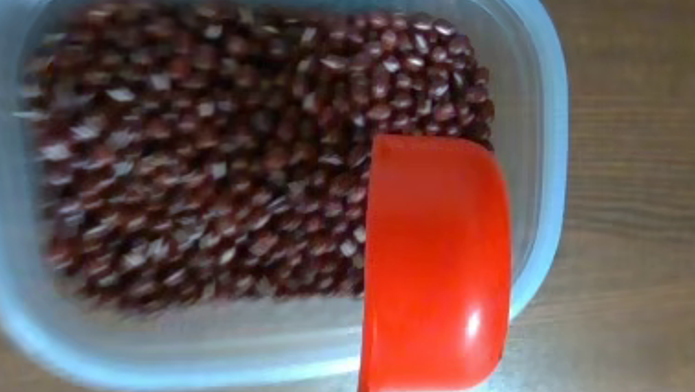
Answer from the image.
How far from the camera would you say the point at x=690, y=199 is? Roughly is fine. 29 cm
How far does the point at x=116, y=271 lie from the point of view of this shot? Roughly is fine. 17 cm
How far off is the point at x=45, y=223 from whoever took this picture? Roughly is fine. 16 cm
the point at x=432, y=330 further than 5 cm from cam yep
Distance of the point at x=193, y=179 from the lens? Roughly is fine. 18 cm
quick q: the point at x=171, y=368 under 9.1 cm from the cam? nope
